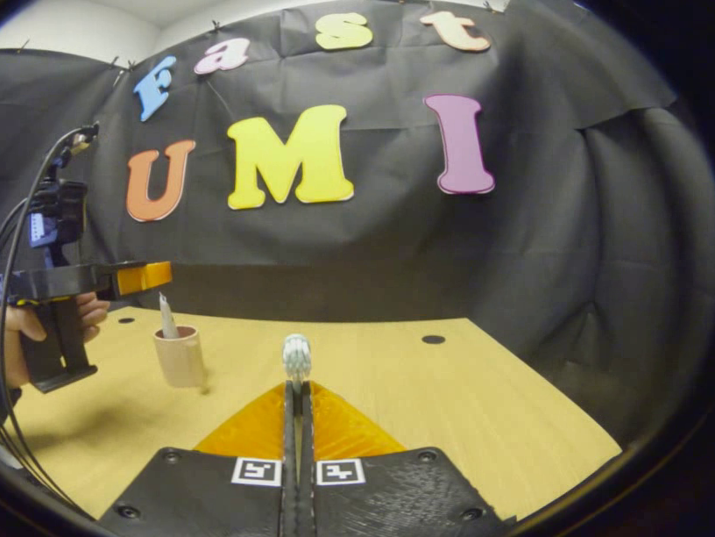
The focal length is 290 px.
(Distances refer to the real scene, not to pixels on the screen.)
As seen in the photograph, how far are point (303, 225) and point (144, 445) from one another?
0.639 meters

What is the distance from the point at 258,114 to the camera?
700 millimetres

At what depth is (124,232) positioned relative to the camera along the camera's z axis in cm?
76.1

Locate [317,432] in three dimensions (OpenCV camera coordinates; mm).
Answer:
(-12, 74, 94)

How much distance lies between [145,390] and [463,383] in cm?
50.4

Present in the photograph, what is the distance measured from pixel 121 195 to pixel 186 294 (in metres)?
0.552

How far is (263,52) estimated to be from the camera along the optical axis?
27.04 inches

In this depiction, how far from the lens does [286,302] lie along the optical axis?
0.739 meters

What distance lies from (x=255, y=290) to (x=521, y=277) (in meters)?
0.720

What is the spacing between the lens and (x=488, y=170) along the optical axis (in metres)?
0.612

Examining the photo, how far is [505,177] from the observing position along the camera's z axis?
2.004 feet

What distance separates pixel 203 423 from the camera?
0.875ft

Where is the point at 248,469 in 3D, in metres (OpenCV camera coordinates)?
(-0.028, 0.070, 0.059)

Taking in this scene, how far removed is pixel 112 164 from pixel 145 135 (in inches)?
8.29

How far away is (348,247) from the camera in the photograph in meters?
0.698

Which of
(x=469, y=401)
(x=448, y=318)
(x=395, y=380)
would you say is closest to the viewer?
(x=469, y=401)

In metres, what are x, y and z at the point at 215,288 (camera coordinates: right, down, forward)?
(-0.404, 0.068, 0.735)

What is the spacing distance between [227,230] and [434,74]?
0.806 meters

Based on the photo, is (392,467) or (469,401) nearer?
(392,467)

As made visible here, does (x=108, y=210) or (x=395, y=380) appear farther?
(x=108, y=210)

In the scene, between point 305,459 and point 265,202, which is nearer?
point 305,459

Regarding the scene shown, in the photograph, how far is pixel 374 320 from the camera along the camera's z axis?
0.737 m

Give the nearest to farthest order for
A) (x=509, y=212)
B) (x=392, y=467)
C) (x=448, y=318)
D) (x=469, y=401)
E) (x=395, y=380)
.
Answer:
(x=392, y=467)
(x=469, y=401)
(x=395, y=380)
(x=509, y=212)
(x=448, y=318)
